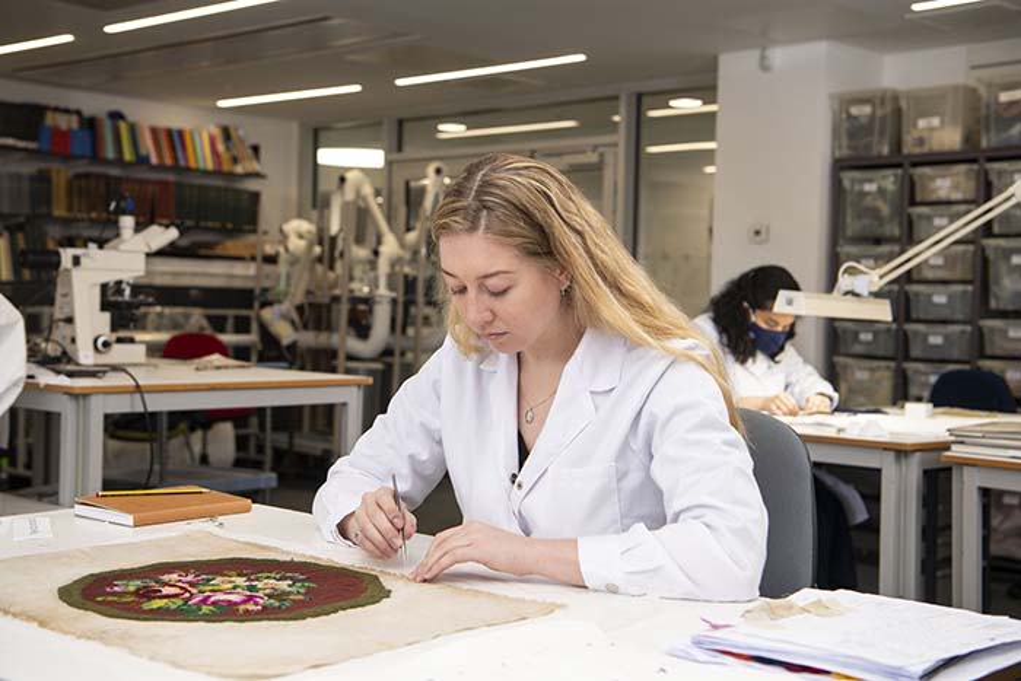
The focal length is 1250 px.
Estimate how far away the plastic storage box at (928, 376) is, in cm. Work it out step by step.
Edge pixels: (903, 364), (967, 367)
Physical span ≈ 30.5 cm
Span in pixels = √((967 − 903)² + (367 − 364)²) = 64 px
Distance from the camera = focal length × physical span / span in pixels = 1250 × 30.5 / 64 = 595.7 cm
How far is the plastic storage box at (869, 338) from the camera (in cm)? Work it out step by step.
Edge pixels: (832, 338), (897, 342)
Physical span ≈ 32.4 cm
Span in pixels = √((897 − 832)² + (342 − 338)²) = 65 px
Distance from the camera = focal length × physical span / span in pixels = 1250 × 32.4 / 65 = 623.1 cm
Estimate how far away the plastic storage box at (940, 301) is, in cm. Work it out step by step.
Edge pixels: (907, 303), (974, 303)
Physical span ≈ 31.7 cm
Span in pixels = 974 − 907 = 67 px
Distance from the camera = focal length × physical span / span in pixels = 1250 × 31.7 / 67 = 591.4 cm
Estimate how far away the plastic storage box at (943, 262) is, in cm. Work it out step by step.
Edge pixels: (910, 273), (974, 273)
Physical span ≈ 30.1 cm
Span in pixels = 974 − 910 = 64 px
Distance from the camera = focal length × physical span / span in pixels = 1250 × 30.1 / 64 = 587.9 cm
